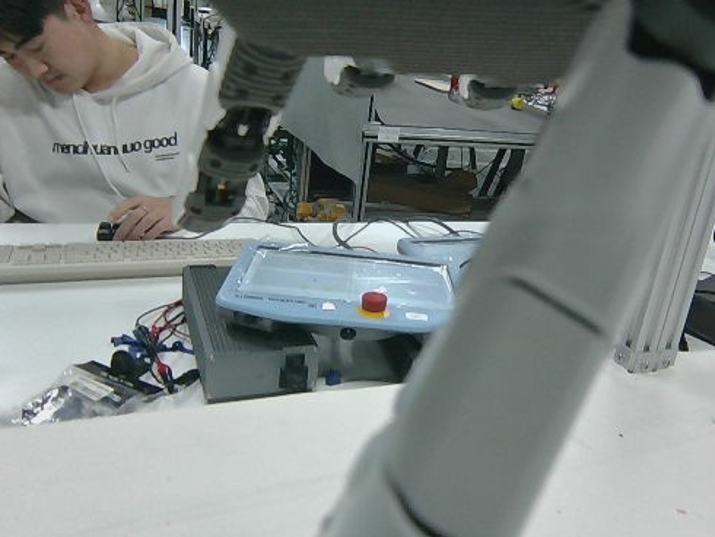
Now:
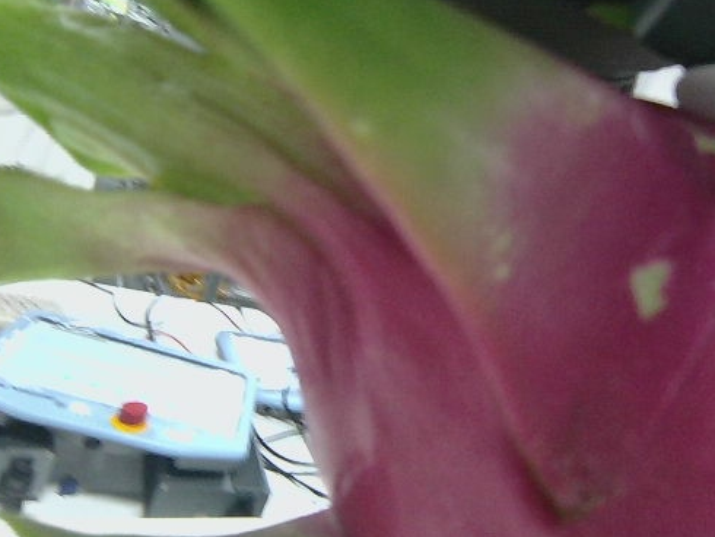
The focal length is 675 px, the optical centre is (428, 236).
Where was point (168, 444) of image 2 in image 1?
[409, 323]
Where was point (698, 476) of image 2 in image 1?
out of view
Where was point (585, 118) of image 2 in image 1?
out of view
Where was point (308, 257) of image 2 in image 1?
out of view
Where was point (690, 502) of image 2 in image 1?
out of view
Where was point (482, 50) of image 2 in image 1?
out of view
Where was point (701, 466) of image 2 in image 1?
out of view
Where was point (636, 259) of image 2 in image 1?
out of view
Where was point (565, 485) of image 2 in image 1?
out of view
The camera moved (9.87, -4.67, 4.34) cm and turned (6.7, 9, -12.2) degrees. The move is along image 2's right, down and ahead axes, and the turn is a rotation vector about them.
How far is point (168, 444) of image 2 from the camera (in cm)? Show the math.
Match in image 1: (409, 323)
Lens distortion: small
Corrected for the turn = (409, 323) rotated by (-6.7, -9, 12.2) degrees = (273, 389)
Disparity in x = 273 - 168 = 105 px
Pixels from centre = 273 - 428 = -155 px
Depth = (focal length * move right - pixels from centre * move ahead) / disparity = (675 * 9.87 - (-155) * 4.34) / 105 = (6662.25 - (-672.7)) / 105 = 7334.95 / 105 = 69.9 cm
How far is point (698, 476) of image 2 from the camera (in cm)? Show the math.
Match in image 1: out of view, so can't triangulate
Depth: about 7.8 cm
